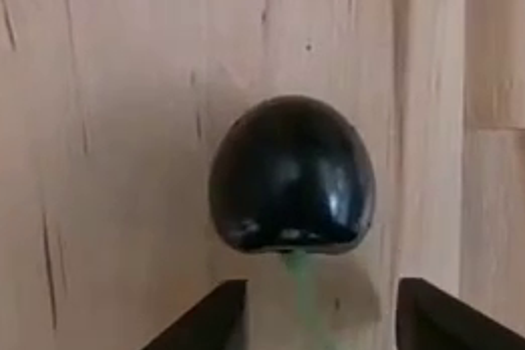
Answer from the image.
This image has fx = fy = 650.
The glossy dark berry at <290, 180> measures 0.9 in across.
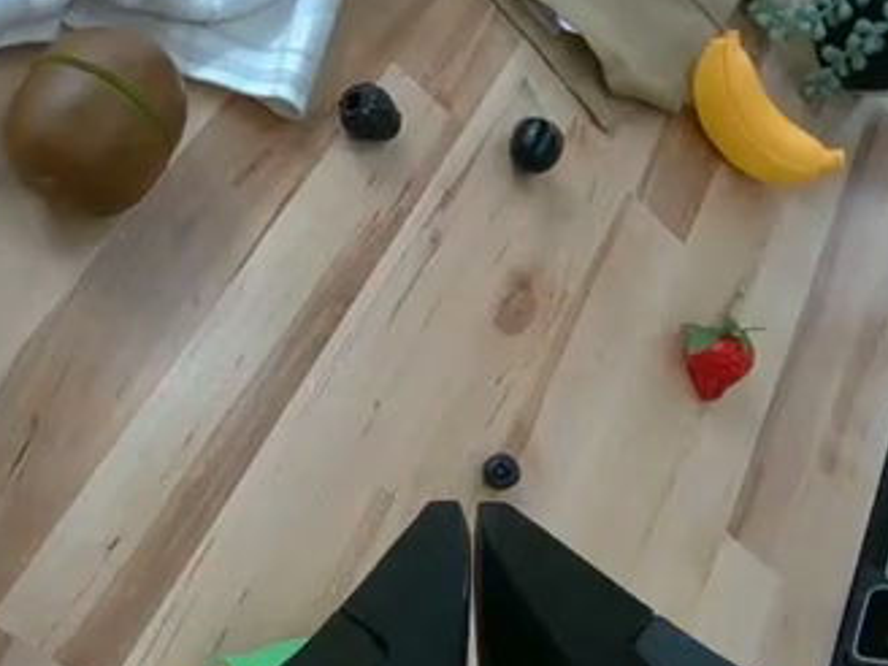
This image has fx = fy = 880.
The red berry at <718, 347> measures 1.3 in across.
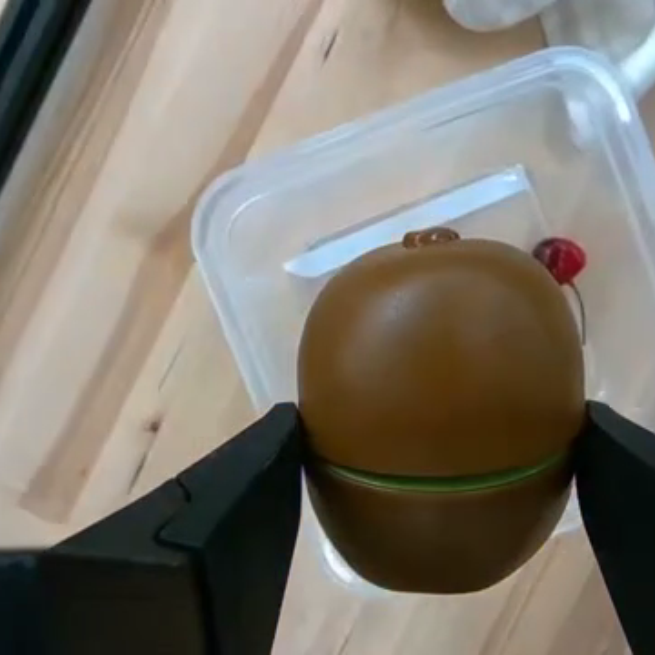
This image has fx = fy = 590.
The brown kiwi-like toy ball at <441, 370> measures 1.8 in across.
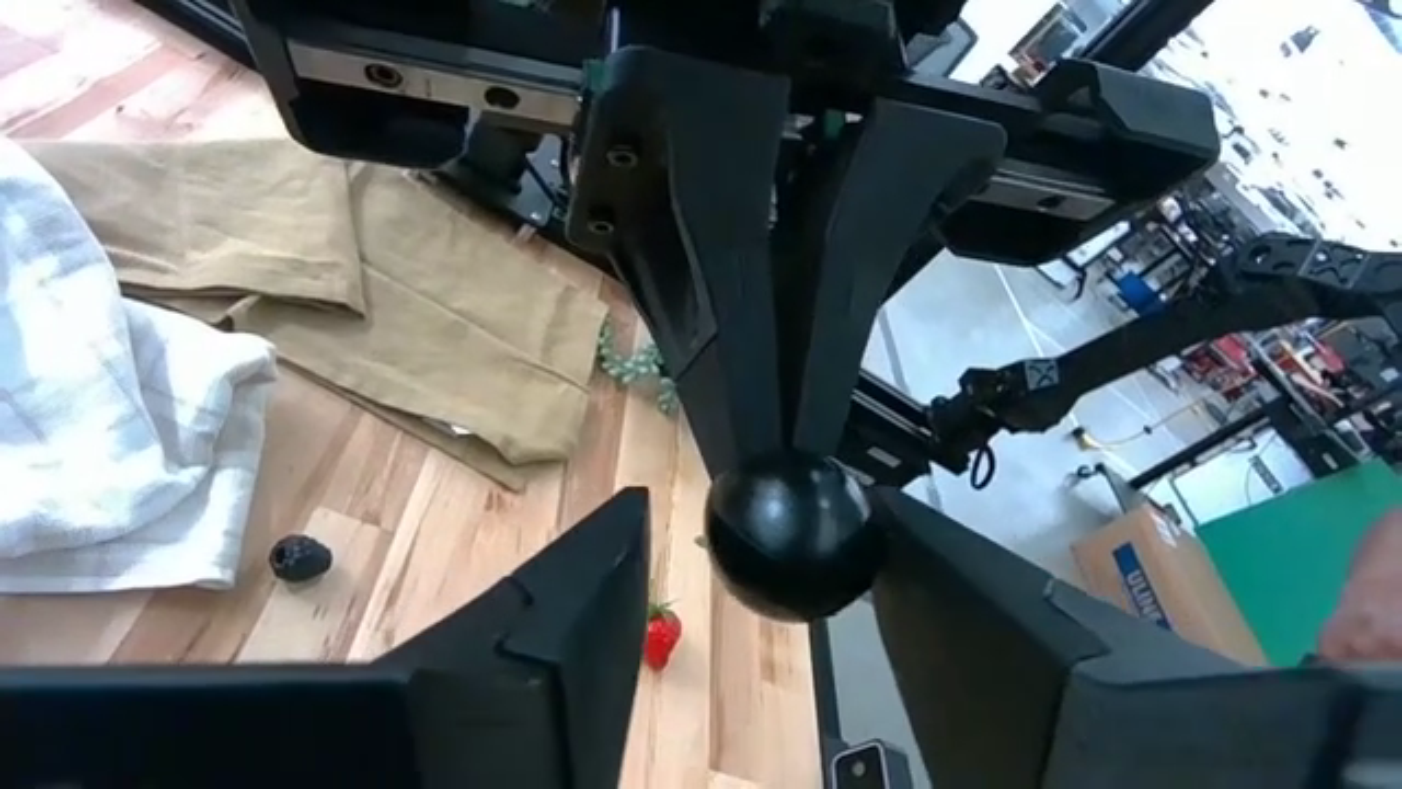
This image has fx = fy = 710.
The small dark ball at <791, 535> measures 0.9 in across.
